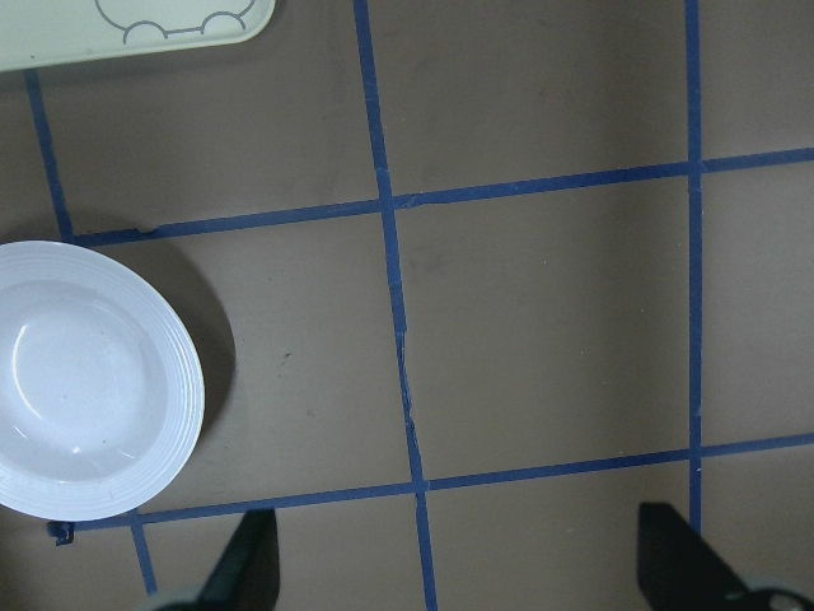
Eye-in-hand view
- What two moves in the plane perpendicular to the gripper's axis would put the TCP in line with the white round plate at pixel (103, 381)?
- You'd move 0.258 m left and 0.031 m down.
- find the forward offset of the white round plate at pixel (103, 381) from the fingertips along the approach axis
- 0.308 m forward.
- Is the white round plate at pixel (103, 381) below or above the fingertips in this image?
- The white round plate at pixel (103, 381) appears above the fingertips in the image.
